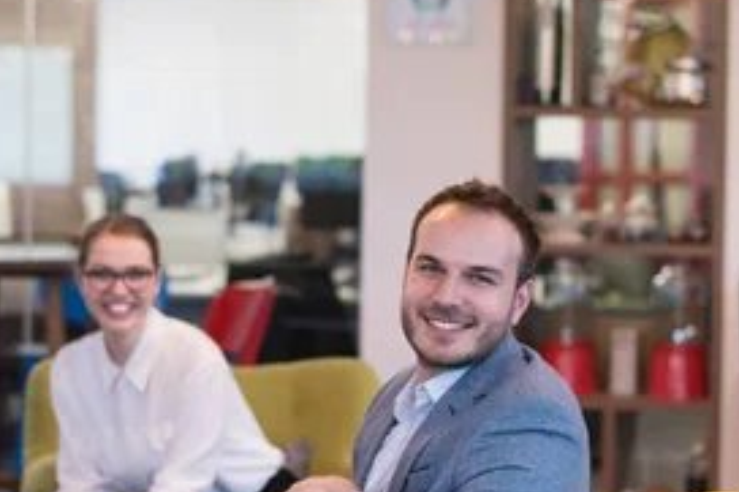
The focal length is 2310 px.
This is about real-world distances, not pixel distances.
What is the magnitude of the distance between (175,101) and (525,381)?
588cm

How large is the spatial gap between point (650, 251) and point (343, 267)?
133 cm

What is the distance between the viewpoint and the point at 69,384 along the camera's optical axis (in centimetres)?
492

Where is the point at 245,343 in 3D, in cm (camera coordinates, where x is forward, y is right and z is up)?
(789, -42, -33)

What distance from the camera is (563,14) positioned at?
798 centimetres

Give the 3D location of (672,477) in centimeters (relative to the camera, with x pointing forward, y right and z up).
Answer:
(794, 104, -80)

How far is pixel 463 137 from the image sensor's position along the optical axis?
785cm

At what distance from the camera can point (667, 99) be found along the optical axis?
7.87 metres

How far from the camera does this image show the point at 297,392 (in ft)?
18.1

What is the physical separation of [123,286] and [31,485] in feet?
2.33

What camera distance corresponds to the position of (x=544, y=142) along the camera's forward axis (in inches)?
317

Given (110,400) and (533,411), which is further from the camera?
(110,400)

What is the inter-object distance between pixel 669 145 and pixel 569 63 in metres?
0.45

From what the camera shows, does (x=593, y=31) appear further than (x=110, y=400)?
Yes

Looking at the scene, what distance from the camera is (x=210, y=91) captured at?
349 inches

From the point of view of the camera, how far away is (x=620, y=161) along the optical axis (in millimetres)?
7977

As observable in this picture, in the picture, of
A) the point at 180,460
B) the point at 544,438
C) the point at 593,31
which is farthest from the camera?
the point at 593,31

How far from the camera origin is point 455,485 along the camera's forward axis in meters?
3.12

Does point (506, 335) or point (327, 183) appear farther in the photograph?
point (327, 183)

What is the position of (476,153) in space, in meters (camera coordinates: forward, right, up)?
(7.84, 0.36, 0.31)

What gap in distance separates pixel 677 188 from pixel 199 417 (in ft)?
11.4

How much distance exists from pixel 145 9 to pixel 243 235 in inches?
37.5

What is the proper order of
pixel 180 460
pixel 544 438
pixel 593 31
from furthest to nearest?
pixel 593 31 → pixel 180 460 → pixel 544 438
